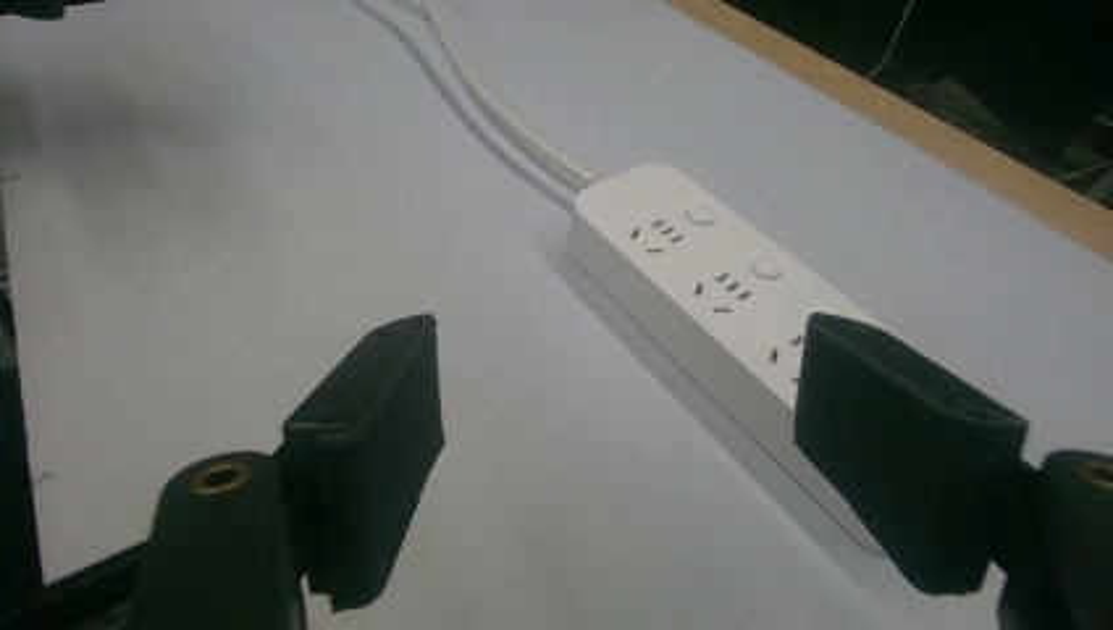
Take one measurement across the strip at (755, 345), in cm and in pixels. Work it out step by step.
Real size ≈ 7.2 cm
Edge pixels: (709, 394), (821, 279)
Apparent size = √((821 - 709)² + (394 - 279)²) = 161 px
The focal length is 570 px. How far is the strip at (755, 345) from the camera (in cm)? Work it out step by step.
Distance from the camera = focal length · real size / apparent size = 570 · 7.2 / 161 = 25.5 cm
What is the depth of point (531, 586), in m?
0.191
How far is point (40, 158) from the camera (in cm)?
31.1
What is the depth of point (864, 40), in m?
1.908
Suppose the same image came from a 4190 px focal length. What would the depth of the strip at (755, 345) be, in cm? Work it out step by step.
Distance from the camera = focal length · real size / apparent size = 4190 · 7.2 / 161 = 187.4 cm
